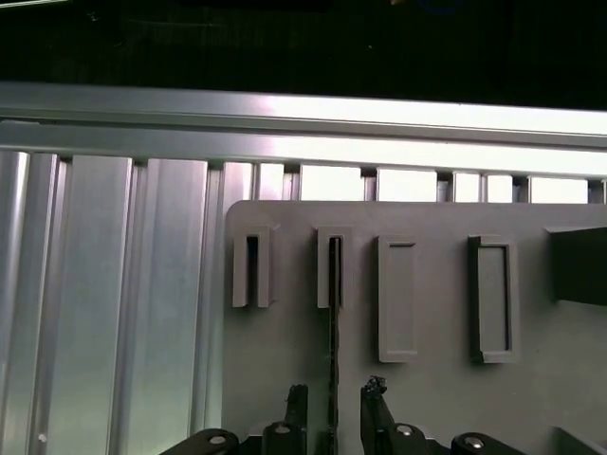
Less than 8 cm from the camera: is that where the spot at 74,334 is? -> no
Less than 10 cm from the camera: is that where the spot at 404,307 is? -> no
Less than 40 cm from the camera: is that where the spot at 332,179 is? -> yes
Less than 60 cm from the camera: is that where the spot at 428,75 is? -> no
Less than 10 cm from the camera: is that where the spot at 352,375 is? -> no
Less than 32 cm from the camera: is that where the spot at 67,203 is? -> yes
